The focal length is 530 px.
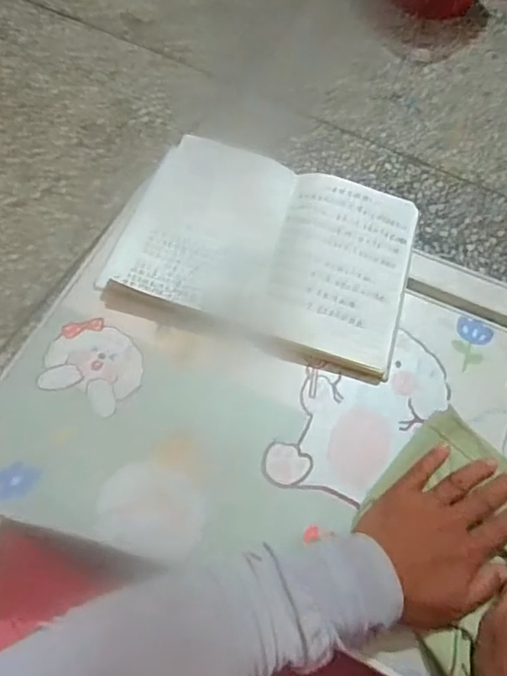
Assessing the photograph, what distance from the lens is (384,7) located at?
1034mm

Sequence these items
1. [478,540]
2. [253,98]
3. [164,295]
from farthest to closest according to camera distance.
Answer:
[253,98] > [164,295] > [478,540]

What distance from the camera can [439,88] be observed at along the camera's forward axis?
0.98 meters

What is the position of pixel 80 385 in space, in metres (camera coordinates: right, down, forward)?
(-0.152, 0.040, 0.470)

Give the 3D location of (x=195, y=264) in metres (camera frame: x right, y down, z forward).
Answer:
(-0.056, -0.071, 0.507)

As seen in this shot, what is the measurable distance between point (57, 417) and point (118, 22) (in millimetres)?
897

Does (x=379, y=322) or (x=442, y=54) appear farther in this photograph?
(x=442, y=54)

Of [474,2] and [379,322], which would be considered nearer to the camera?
[379,322]

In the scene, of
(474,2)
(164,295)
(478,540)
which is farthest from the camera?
(474,2)

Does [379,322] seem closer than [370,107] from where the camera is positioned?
Yes

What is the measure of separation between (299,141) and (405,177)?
195 mm

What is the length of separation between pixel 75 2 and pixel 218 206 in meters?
0.81

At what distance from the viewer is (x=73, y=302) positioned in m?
0.50

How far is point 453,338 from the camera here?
1.697ft

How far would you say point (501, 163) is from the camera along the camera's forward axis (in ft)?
3.00

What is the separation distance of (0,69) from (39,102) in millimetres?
124

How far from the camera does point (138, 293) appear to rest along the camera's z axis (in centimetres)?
49.1

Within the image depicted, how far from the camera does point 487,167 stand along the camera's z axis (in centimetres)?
91.2

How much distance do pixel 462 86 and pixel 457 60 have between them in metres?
0.07

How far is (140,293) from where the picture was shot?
49.1cm

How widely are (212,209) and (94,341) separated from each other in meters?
0.17

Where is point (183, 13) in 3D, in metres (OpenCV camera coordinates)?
(-0.141, -0.655, 1.029)

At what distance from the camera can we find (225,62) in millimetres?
967
